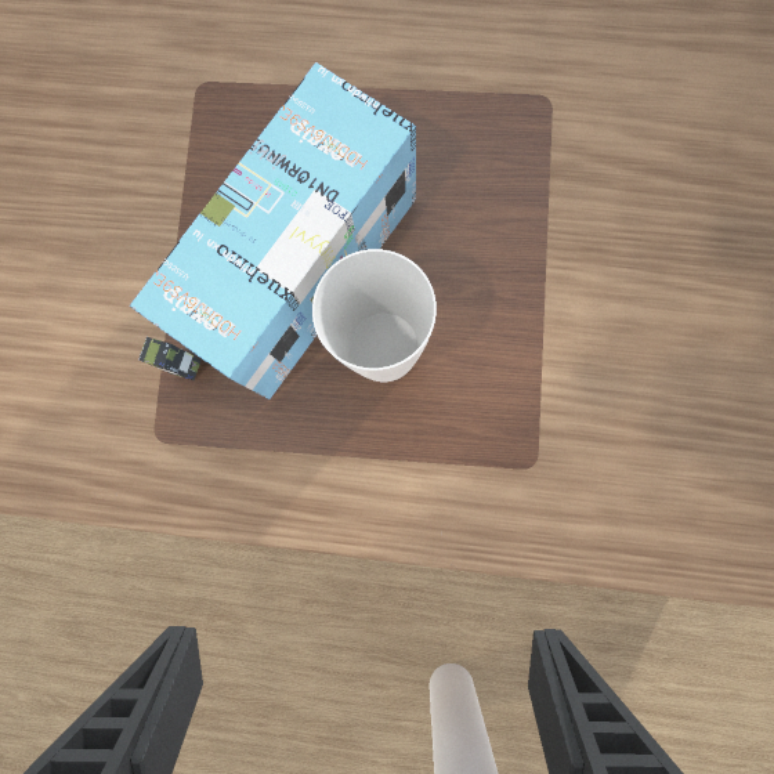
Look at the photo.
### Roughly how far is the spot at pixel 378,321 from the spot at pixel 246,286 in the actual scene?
About 0.144 m

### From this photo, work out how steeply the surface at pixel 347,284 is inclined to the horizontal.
About 85°

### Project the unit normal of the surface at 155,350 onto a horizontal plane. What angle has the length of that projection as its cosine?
About 90°

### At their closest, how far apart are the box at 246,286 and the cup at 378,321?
About 0.014 m

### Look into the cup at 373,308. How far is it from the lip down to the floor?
About 0.125 m

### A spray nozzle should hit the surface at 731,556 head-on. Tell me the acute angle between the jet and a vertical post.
About 0°

